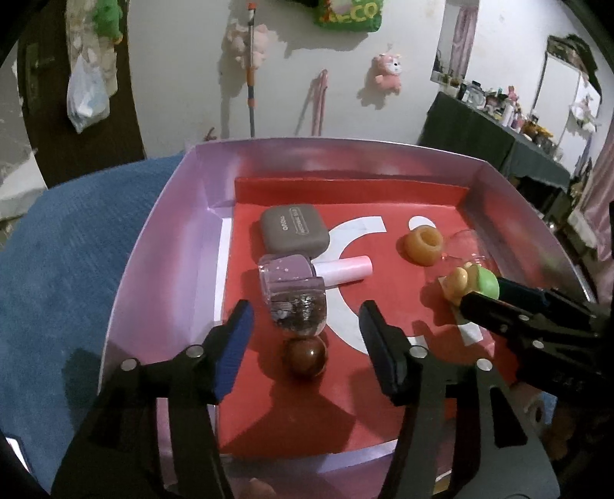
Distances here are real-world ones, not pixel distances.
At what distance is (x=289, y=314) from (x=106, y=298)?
0.15 m

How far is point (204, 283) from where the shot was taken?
0.16 metres

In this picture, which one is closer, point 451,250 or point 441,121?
point 451,250

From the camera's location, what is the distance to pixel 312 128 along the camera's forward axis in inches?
50.34

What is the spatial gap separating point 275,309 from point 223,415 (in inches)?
2.78

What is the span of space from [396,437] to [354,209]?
19.4 centimetres

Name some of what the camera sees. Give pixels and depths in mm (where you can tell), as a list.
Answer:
- blue fabric (77, 238)
- open pinkish-purple box (161, 238): 116 mm

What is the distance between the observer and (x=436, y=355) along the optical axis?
0.13 metres

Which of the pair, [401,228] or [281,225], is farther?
[401,228]

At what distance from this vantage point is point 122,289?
75mm

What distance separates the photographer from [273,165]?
19.3 centimetres

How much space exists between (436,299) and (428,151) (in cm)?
14.2

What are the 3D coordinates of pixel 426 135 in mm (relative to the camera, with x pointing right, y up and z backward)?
(833, 750, -1347)

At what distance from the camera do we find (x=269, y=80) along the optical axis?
1021 mm

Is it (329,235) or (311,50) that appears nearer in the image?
(329,235)

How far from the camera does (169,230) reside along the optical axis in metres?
0.13

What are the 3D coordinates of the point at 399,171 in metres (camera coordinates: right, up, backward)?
(0.093, 0.073, -0.212)

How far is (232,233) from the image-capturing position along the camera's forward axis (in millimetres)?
193
